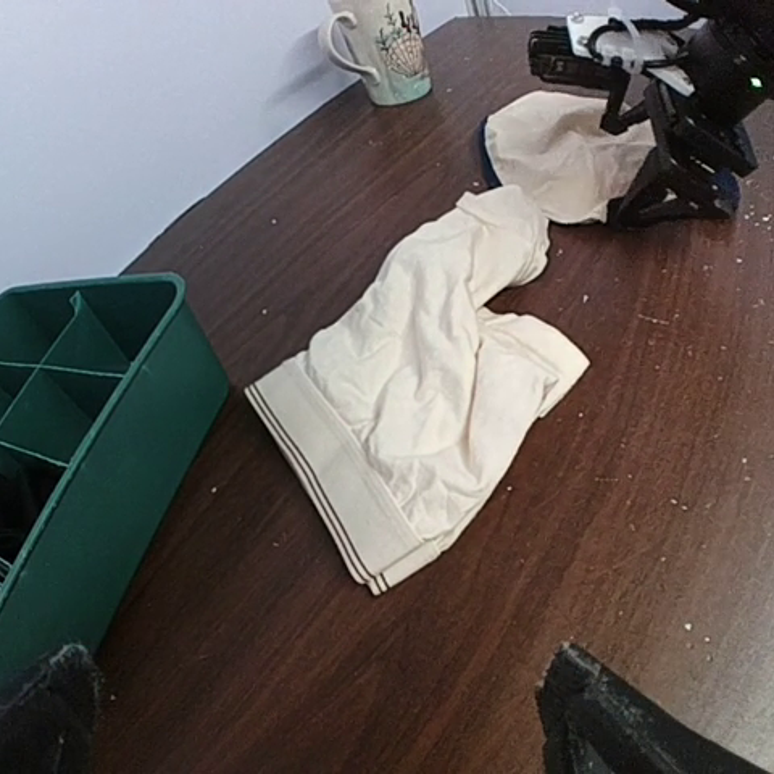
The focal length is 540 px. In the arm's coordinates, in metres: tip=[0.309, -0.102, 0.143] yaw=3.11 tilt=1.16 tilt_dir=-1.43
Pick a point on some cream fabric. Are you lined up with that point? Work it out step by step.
Cream fabric: pixel (405, 410)
Where the gripper would land if it went straight down: (436, 736)
Gap right in the picture ≈ 0.004 m
Gap up in the picture ≈ 0.150 m
Picture right, in the arm's axes = (cos(yaw), sin(yaw)) = (cos(3.11), sin(3.11)) = (-1.000, 0.032)
Picture up, in the arm's axes = (-sin(yaw), cos(yaw)) = (-0.032, -1.000)
Move = gap right * picture right + gap up * picture up = 0.004 * (-1.000, 0.032) + 0.150 * (-0.032, -1.000) = (-0.009, -0.150) m
Target = tip + move = (0.309, -0.102) + (-0.009, -0.150) = (0.300, -0.252) m
Length of the move = sqrt((-0.009)^2 + (-0.150)^2) = 0.150 m
Lined up (within 0.02 m)? 0.150 >= 0.02, so no
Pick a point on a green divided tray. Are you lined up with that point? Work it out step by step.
Green divided tray: pixel (94, 379)
Where the gripper would land if it went straight down: (436, 736)
Gap right in the picture ≈ -0.174 m
Gap up in the picture ≈ 0.196 m
Picture right, in the arm's axes = (cos(yaw), sin(yaw)) = (cos(3.11), sin(3.11)) = (-1.000, 0.032)
Picture up, in the arm's axes = (-sin(yaw), cos(yaw)) = (-0.032, -1.000)
Move = gap right * picture right + gap up * picture up = -0.174 * (-1.000, 0.032) + 0.196 * (-0.032, -1.000) = (0.168, -0.202) m
Target = tip + move = (0.309, -0.102) + (0.168, -0.202) = (0.477, -0.304) m
Length of the move = sqrt(0.168^2 + (-0.202)^2) = 0.263 m
Lined up (within 0.02 m)? 0.263 >= 0.02, so no
